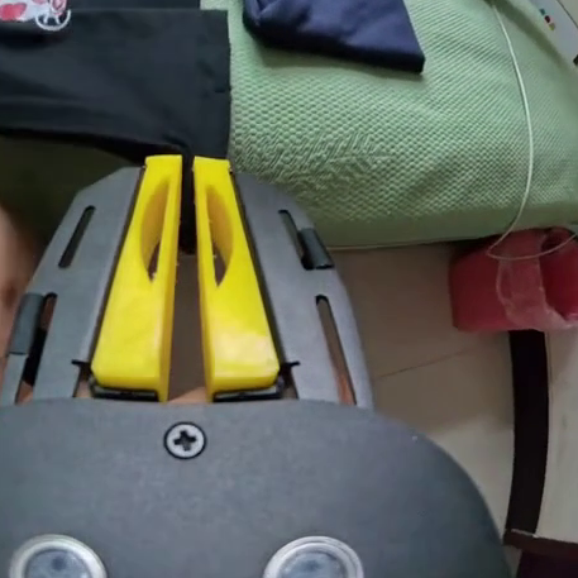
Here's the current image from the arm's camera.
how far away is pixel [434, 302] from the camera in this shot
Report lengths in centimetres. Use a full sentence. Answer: Relative to the camera, pixel [434, 302] sits at a depth of 97 cm.
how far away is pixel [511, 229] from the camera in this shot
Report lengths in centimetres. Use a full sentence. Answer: Relative to the camera, pixel [511, 229] sits at a depth of 50 cm.
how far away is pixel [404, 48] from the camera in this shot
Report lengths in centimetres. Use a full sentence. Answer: Relative to the camera, pixel [404, 48] sits at a depth of 37 cm.
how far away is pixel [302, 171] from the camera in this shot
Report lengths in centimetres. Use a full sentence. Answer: Relative to the camera, pixel [302, 171] sits at a depth of 33 cm.
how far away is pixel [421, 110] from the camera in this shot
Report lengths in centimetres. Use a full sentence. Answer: Relative to the camera, pixel [421, 110] sits at a depth of 39 cm.
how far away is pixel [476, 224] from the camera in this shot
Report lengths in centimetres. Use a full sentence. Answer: Relative to the camera, pixel [476, 224] sits at a depth of 47 cm.
